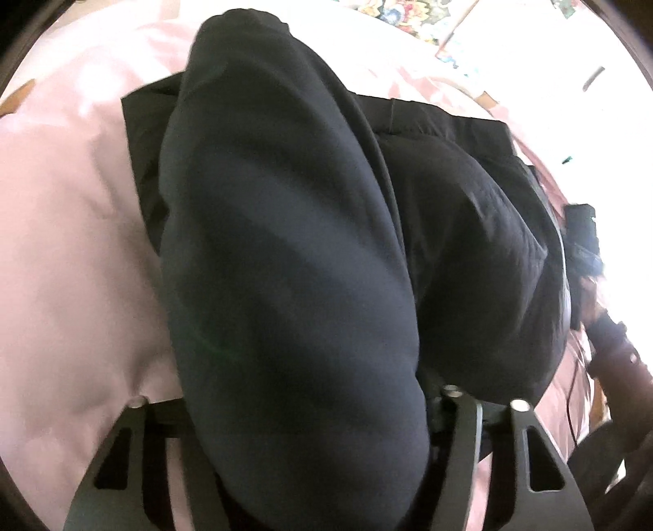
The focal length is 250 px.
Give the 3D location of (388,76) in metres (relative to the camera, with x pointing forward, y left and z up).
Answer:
(0.335, -0.108, 0.354)

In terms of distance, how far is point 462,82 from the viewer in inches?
19.27

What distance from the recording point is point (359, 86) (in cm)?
26.6

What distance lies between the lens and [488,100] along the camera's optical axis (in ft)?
1.560

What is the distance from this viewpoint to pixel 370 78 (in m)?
0.303

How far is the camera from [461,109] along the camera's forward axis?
1.287 ft

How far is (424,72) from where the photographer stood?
44.4 cm

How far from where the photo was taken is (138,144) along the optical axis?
0.370 feet

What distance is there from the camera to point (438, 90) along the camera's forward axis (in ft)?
1.265

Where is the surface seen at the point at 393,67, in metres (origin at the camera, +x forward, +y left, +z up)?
(0.361, -0.131, 0.416)

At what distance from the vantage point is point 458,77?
1.552 feet
